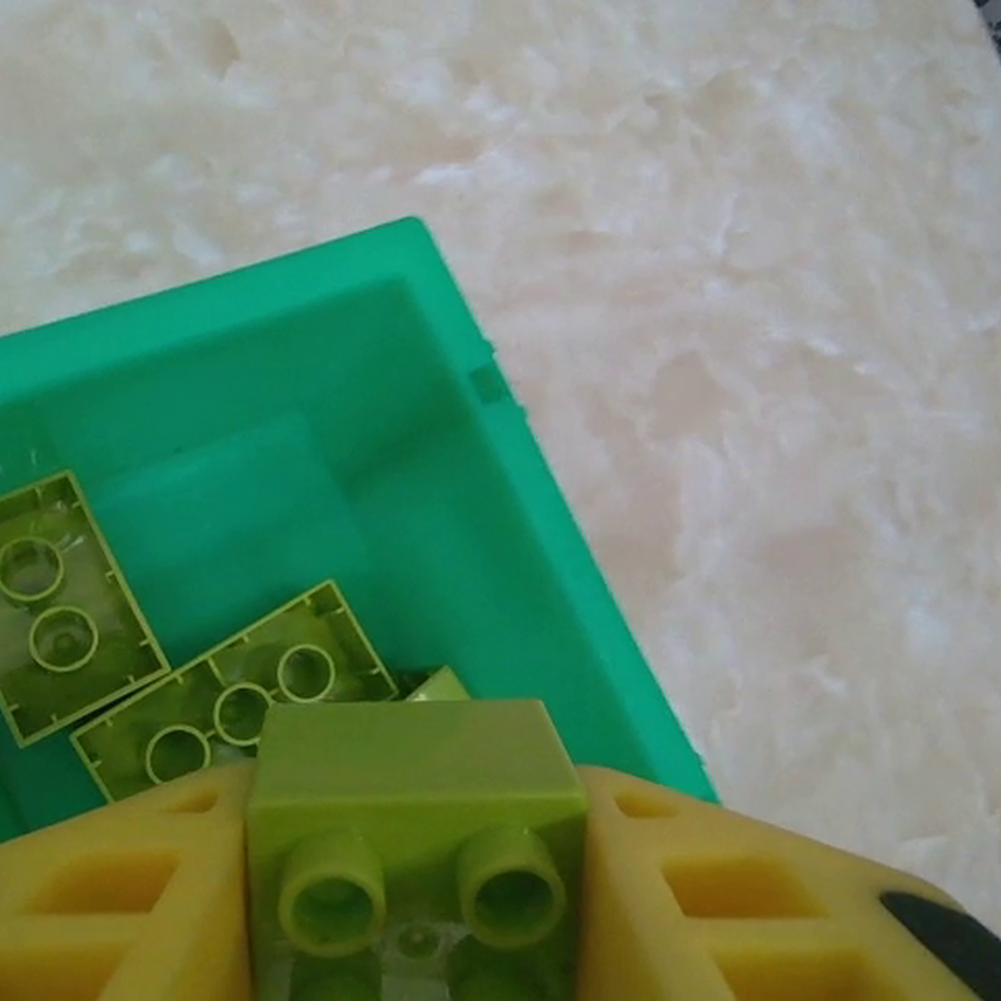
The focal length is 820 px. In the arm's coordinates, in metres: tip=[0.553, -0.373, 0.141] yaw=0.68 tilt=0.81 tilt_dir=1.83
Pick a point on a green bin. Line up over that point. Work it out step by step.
Green bin: pixel (574, 595)
Spot straight below the gripper: (416, 806)
Error right in the image ~ 0.045 m
Error up in the image ~ 0.032 m
Image right, in the arm's axes = (cos(yaw), sin(yaw)) = (cos(0.68), sin(0.68)) = (0.778, 0.629)
Image up, in the arm's axes = (-sin(yaw), cos(yaw)) = (-0.629, 0.778)
Move = error right * image right + error up * image up = 0.045 * (0.778, 0.629) + 0.032 * (-0.629, 0.778) = (0.015, 0.053) m
Goal = tip + move = (0.553, -0.373) + (0.015, 0.053) = (0.568, -0.320) m
Length of the move = sqrt(0.015**2 + 0.053**2) = 0.055 m
Lined up before moving (within 0.02 m)? 0.055 >= 0.02, so no
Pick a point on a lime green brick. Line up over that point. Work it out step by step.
Lime green brick: pixel (413, 776)
Spot straight below the gripper: (416, 806)
Error right in the image ~ -0.007 m
Error up in the image ~ 0.003 m
Image right, in the arm's axes = (cos(yaw), sin(yaw)) = (cos(0.68), sin(0.68)) = (0.778, 0.629)
Image up, in the arm's axes = (-sin(yaw), cos(yaw)) = (-0.629, 0.778)
Move = error right * image right + error up * image up = -0.007 * (0.778, 0.629) + 0.003 * (-0.629, 0.778) = (-0.007, -0.002) m
Goal = tip + move = (0.553, -0.373) + (-0.007, -0.002) = (0.546, -0.375) m
Length of the move = sqrt((-0.007)**2 + (-0.002)**2) = 0.007 m
Lined up before moving (within 0.02 m)? 0.007 < 0.02, so yes
